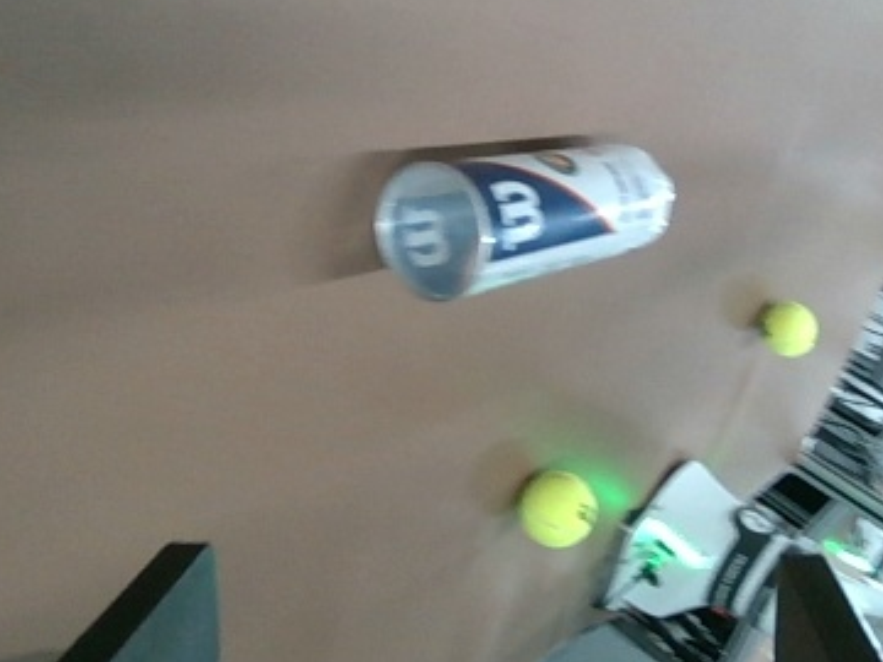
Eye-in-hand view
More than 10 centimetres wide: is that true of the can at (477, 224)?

no

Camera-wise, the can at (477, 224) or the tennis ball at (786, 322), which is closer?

the can

